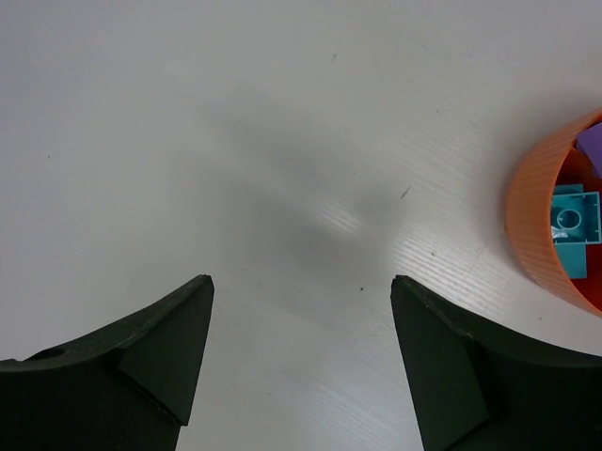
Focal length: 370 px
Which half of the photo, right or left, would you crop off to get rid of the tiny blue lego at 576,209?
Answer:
Right.
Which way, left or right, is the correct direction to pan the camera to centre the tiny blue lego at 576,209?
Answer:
Right.
